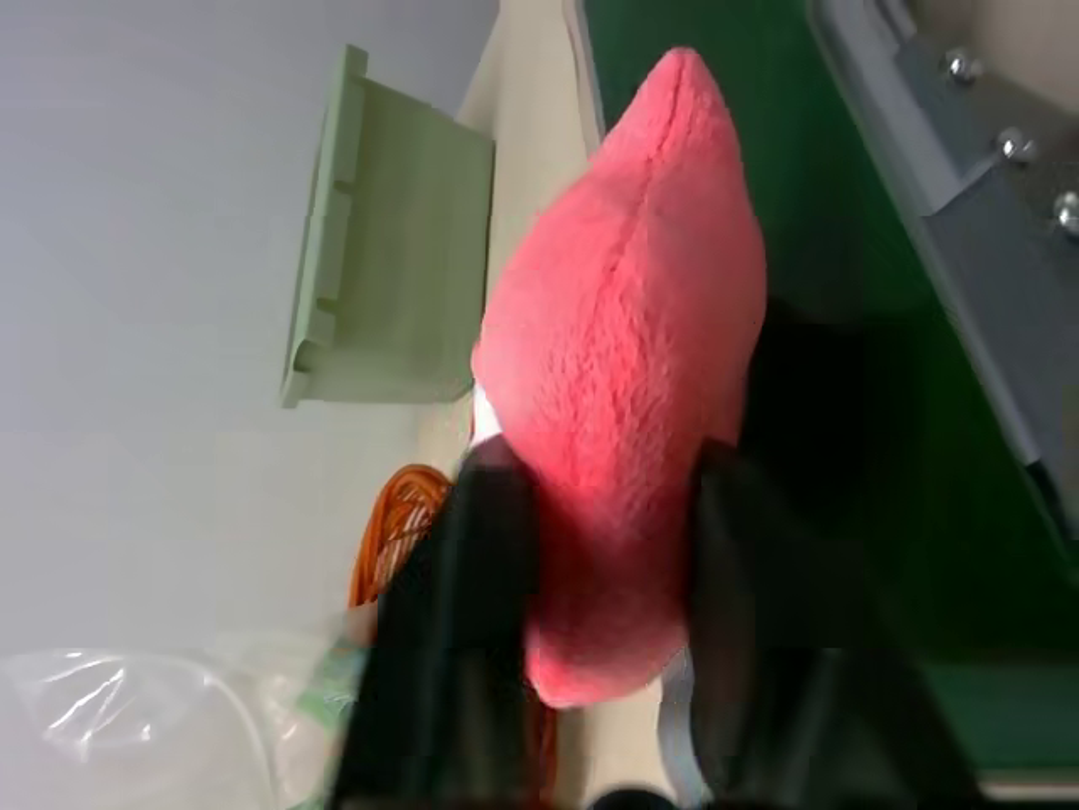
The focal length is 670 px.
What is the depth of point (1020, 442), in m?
0.10
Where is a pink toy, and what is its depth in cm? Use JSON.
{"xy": [624, 319], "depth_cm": 7.8}
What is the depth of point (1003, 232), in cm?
10.7
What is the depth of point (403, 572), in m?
0.07
